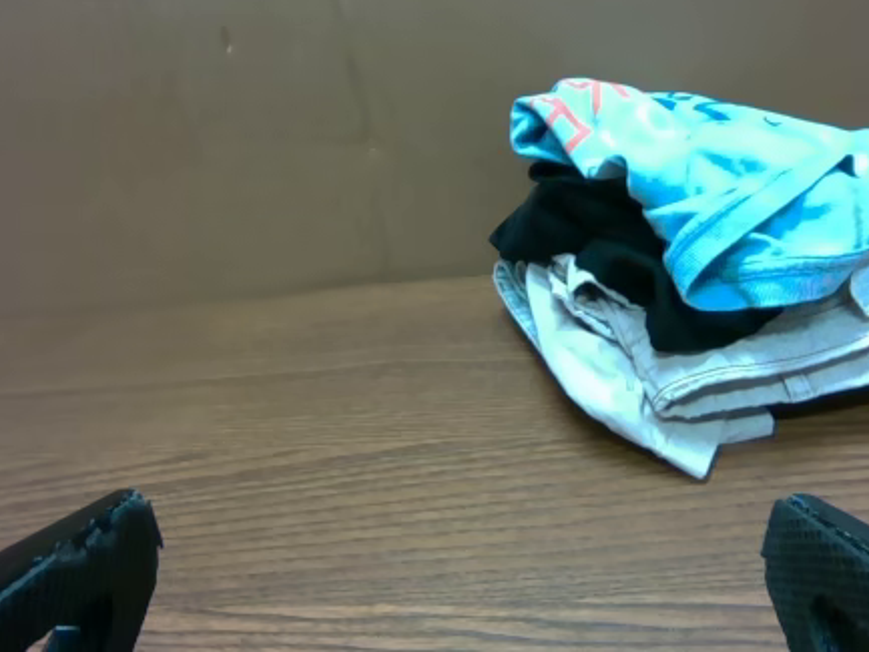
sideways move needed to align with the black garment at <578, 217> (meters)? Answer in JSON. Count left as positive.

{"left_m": -0.077}

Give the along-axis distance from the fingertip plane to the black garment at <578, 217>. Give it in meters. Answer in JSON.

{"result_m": 0.342}

